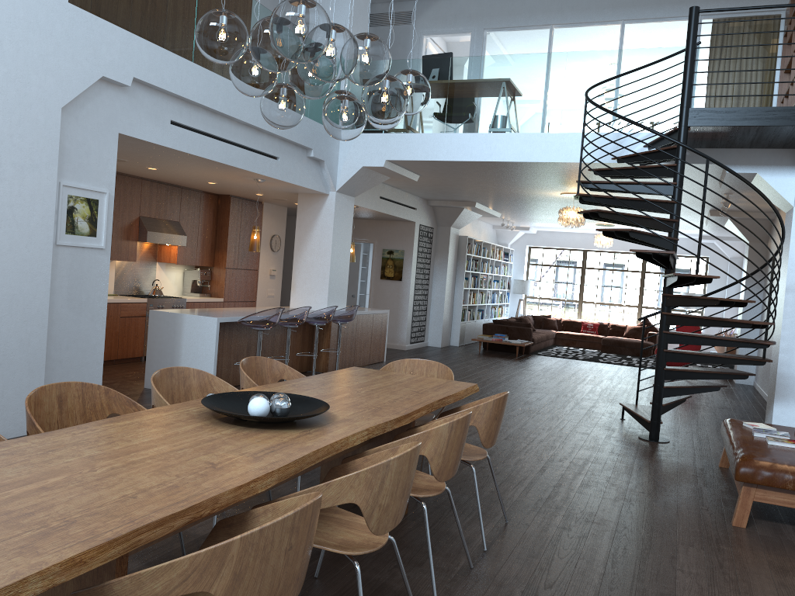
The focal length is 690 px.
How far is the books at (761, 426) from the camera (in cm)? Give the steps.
Endpoints: (743, 425), (775, 427)
Physical size ≈ 26.1 cm
Size in pixels = √((775 − 743)² + (427 − 425)²) = 32 px
Depth = focal length × physical size ÷ size in pixels = 690 × 26.1 ÷ 32 = 562.8 cm
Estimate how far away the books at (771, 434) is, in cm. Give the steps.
Endpoints: (752, 432), (790, 436)
Physical size ≈ 29.1 cm
Size in pixels = √((790 − 752)² + (436 − 432)²) = 38 px
Depth = focal length × physical size ÷ size in pixels = 690 × 29.1 ÷ 38 = 528.4 cm
